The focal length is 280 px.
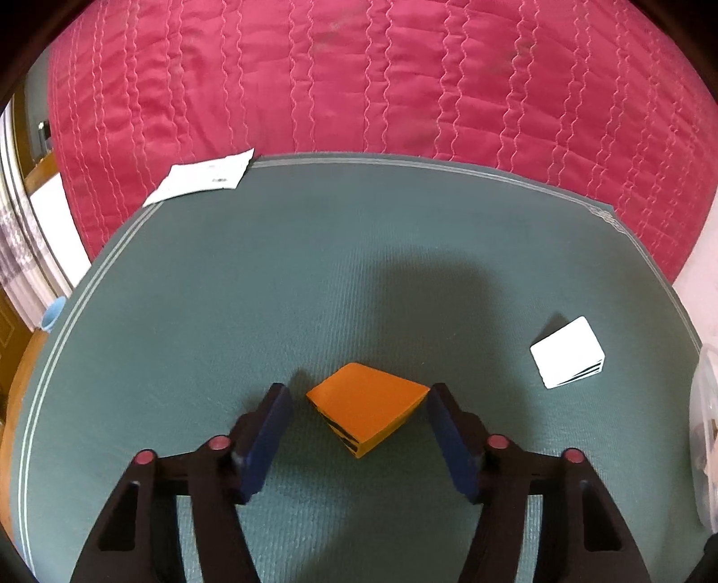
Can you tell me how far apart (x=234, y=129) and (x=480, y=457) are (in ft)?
1.477

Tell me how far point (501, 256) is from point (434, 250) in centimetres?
6.0

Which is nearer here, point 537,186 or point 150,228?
point 150,228

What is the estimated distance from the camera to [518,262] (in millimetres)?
203

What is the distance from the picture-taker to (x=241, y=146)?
328 millimetres

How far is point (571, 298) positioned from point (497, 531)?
8.28 inches

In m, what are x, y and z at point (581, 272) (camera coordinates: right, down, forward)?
(0.215, -0.041, 0.203)

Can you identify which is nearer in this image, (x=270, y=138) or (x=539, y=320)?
(x=539, y=320)

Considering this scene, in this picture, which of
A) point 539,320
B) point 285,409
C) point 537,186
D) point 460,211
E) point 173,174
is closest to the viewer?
point 285,409

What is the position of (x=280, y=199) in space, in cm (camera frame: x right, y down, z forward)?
(-7.8, -11.5, 24.9)

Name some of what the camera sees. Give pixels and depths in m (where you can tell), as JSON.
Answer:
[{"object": "green mat", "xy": [269, 269], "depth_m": 0.185}, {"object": "orange wedge block", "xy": [366, 406]}]

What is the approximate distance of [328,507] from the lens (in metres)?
0.096

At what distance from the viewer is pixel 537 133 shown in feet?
0.943

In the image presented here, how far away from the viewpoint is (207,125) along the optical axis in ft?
0.971

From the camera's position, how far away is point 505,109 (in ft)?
0.891

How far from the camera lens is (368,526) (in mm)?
91

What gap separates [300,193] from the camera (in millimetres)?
257

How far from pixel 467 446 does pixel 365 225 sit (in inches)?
7.48
